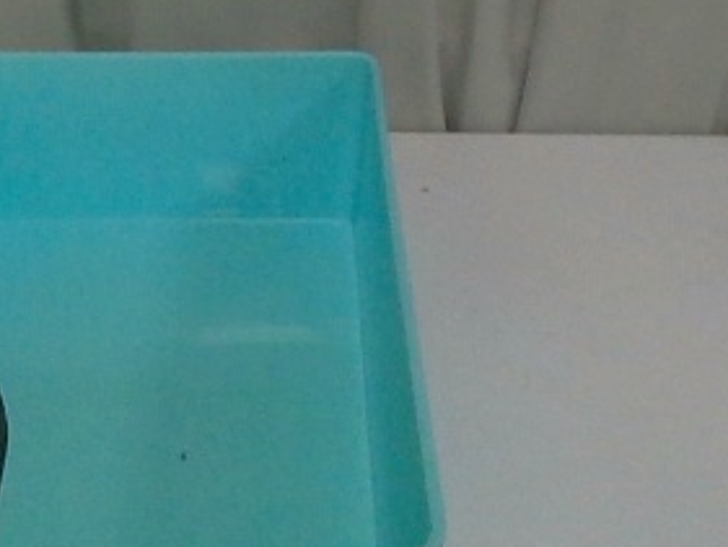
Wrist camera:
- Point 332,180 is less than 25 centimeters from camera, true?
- No.
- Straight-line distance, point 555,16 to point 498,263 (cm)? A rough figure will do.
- 14 centimeters.
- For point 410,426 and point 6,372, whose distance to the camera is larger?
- Point 6,372.
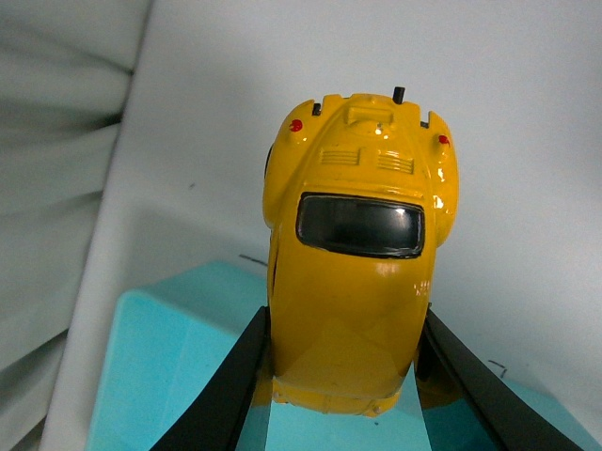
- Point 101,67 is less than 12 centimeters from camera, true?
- No.
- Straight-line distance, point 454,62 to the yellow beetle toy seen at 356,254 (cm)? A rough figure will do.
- 23 centimeters.
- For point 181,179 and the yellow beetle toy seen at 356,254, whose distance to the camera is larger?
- Point 181,179.
